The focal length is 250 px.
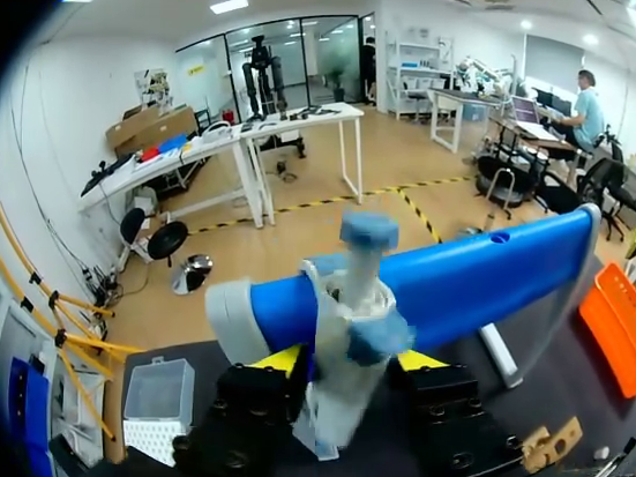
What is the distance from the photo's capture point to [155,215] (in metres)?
1.71

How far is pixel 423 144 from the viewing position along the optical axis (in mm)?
2776

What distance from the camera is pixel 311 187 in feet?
7.33

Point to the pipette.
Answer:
(352,302)

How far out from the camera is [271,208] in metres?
1.94

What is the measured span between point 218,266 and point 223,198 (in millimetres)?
665

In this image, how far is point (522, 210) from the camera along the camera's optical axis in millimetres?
1649

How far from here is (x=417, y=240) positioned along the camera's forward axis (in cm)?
155.1

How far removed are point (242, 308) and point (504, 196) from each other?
1370 mm

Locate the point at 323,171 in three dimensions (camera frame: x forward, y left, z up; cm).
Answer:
(245.0, -5.0, 68.6)

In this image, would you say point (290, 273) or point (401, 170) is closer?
point (290, 273)

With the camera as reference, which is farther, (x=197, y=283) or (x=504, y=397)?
(x=197, y=283)

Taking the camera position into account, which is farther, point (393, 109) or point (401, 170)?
point (393, 109)

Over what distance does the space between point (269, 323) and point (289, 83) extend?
561.7 cm

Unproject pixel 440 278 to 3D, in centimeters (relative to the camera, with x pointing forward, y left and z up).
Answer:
(10.7, -5.9, -1.9)

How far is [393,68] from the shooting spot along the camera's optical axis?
343.5cm

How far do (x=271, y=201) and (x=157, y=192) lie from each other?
1.65 meters

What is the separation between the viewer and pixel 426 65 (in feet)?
10.79
